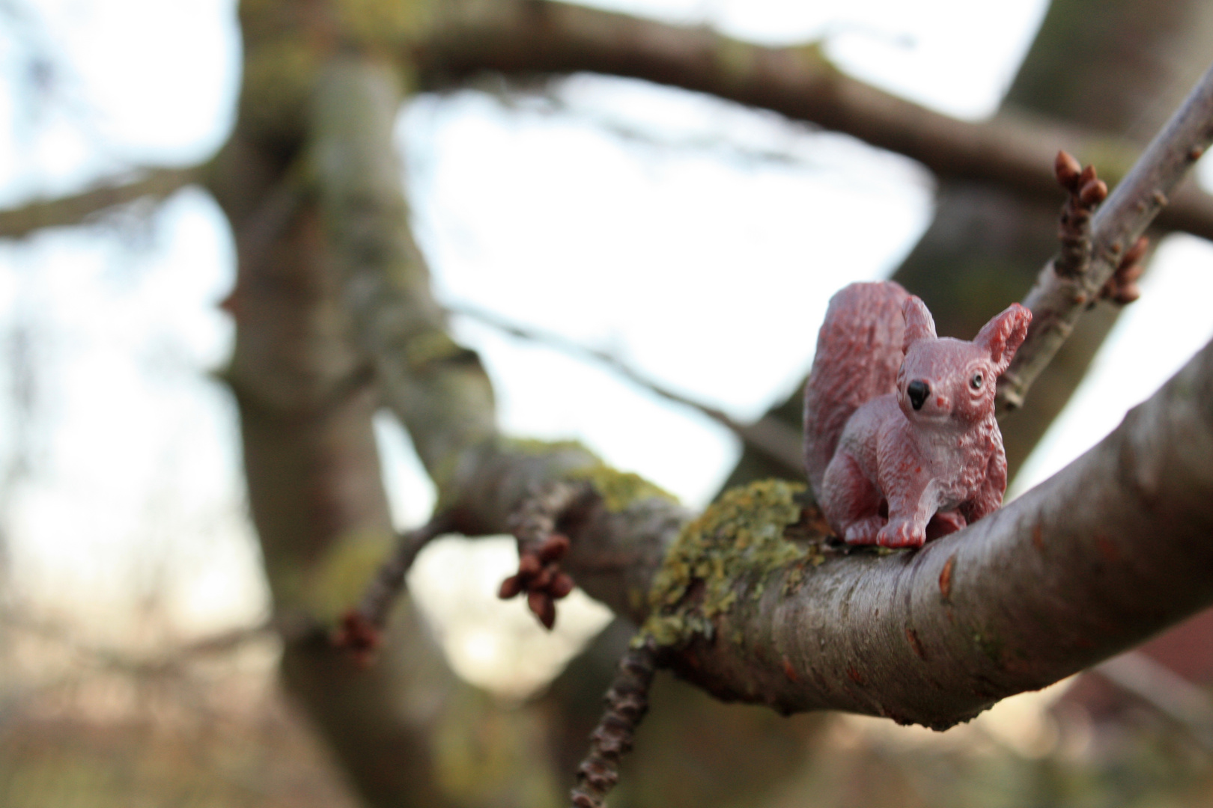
lens-to-pixel (1145, 622) distance (inches): 5
Euclidean distance pixel (1145, 622) to the toy squirrel figurine at (904, 417) (inches): 2
which nearer pixel (1012, 557) or the toy squirrel figurine: pixel (1012, 557)
